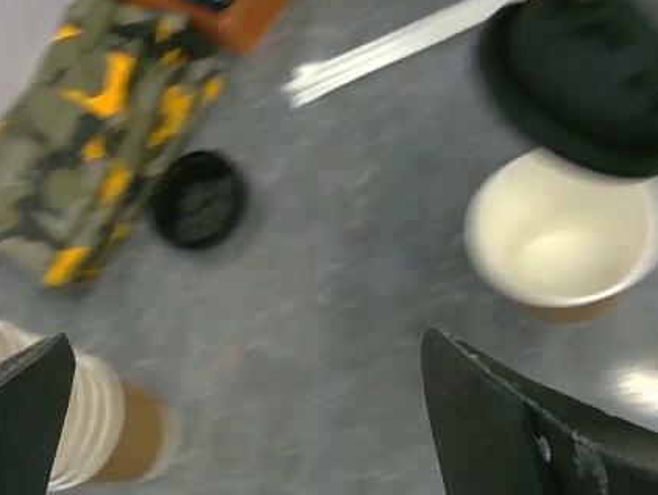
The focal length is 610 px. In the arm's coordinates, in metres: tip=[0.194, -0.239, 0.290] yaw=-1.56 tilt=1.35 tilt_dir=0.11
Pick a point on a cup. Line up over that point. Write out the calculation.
Cup: at (563, 238)
Spot straight below the gripper: (438, 479)
Error right in the image: about 0.094 m
Error up in the image: about 0.115 m
Image right, in the arm's axes = (cos(yaw), sin(yaw)) = (cos(-1.56), sin(-1.56)) = (0.011, -1.000)
Image up, in the arm's axes = (-sin(yaw), cos(yaw)) = (1.000, 0.011)
Move = error right * image right + error up * image up = 0.094 * (0.011, -1.000) + 0.115 * (1.000, 0.011) = (0.116, -0.093) m
Target = tip + move = (0.194, -0.239) + (0.116, -0.093) = (0.310, -0.332) m
Distance to move = sqrt(0.116^2 + (-0.093)^2) = 0.149 m
Lined up before moving (within 0.02 m)? 0.149 >= 0.02, so no
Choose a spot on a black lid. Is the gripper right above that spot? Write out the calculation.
Black lid: at (583, 75)
Spot straight below the gripper: (438, 479)
Error right in the image: about 0.100 m
Error up in the image: about 0.111 m
Image right, in the arm's axes = (cos(yaw), sin(yaw)) = (cos(-1.56), sin(-1.56)) = (0.011, -1.000)
Image up, in the arm's axes = (-sin(yaw), cos(yaw)) = (1.000, 0.011)
Move = error right * image right + error up * image up = 0.100 * (0.011, -1.000) + 0.111 * (1.000, 0.011) = (0.112, -0.099) m
Target = tip + move = (0.194, -0.239) + (0.112, -0.099) = (0.306, -0.338) m
Distance to move = sqrt(0.112^2 + (-0.099)^2) = 0.149 m
Lined up (within 0.02 m)? 0.149 >= 0.02, so no
